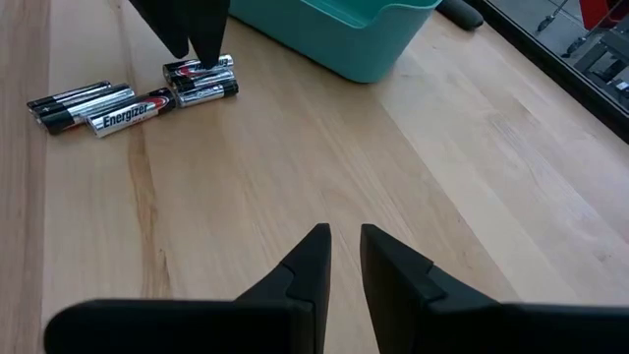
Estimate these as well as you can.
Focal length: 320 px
- With the picture turned half a revolution, where would the gripper lie relative to the thin battery located at (62, 97), right or left?
- Left.
- If the camera wanted to lean toward the silvery battery located at (62, 119), which way would it lean, right or left?
- Left.
- If something struck the silvery battery located at (62, 119) on its left as seen in the photo, would the silvery battery located at (62, 119) move toward the middle or the edge of the frame?
- The middle.
